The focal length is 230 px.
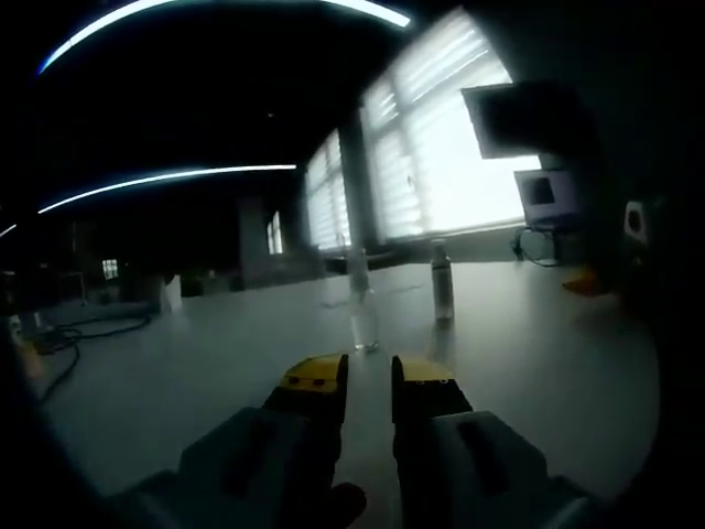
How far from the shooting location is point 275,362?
9.79 inches

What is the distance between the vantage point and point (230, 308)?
629 mm

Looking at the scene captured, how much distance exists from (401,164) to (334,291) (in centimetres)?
166.9

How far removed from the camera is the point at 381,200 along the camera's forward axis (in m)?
2.362

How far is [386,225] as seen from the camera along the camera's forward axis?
234.8 centimetres

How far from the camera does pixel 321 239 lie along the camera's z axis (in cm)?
380.8

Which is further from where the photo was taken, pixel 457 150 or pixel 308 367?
pixel 457 150

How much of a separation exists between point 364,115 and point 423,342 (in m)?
2.849

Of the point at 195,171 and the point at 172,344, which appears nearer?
the point at 172,344

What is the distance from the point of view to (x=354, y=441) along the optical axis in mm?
113

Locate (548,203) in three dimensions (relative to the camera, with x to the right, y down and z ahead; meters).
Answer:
(0.804, -0.227, 0.737)

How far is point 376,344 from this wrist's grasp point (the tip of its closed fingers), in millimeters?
166

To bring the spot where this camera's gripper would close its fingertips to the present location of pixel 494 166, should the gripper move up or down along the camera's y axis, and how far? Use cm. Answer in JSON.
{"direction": "up", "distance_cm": 62.2}

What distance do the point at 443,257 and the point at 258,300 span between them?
2.128ft

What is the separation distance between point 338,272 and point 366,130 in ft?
5.460

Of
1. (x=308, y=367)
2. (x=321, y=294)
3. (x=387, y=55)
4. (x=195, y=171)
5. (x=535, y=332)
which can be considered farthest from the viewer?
(x=195, y=171)

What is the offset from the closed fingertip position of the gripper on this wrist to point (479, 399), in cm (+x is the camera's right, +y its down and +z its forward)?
(9.1, 5.4, 0.7)

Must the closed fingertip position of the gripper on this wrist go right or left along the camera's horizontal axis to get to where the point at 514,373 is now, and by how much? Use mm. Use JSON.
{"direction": "right", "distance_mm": 135}

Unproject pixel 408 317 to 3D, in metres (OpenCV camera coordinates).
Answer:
(0.081, 0.101, 0.373)

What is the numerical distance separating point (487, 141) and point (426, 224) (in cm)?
109.2

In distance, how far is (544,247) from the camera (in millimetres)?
925

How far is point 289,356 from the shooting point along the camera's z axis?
26.3 cm

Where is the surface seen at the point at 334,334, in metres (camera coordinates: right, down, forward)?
(-0.037, 0.117, 0.339)

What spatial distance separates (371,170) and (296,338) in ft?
7.862

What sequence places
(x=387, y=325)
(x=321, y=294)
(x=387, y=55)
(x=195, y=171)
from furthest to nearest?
(x=195, y=171)
(x=387, y=55)
(x=321, y=294)
(x=387, y=325)

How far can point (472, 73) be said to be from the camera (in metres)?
1.156

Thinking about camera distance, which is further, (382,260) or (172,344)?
(382,260)
